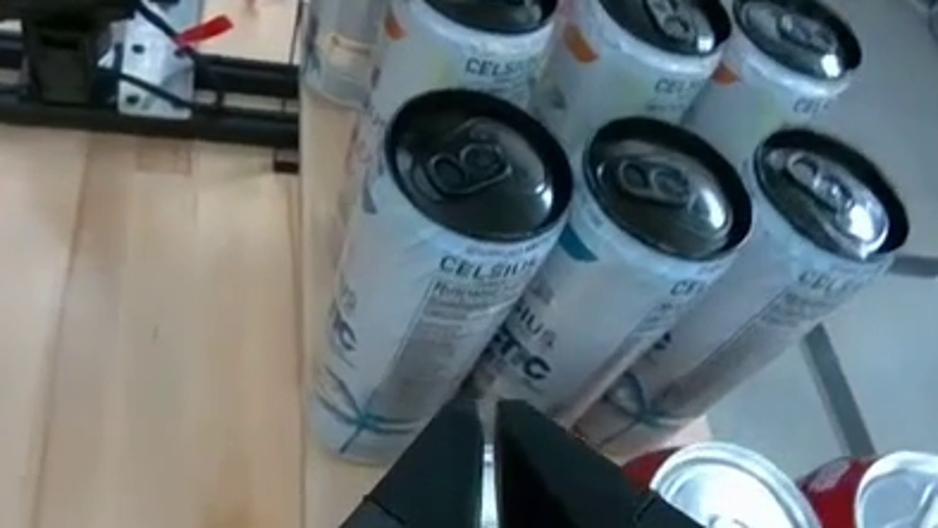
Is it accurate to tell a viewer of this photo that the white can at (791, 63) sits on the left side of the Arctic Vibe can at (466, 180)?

no

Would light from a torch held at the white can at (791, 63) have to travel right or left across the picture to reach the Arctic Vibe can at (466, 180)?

left

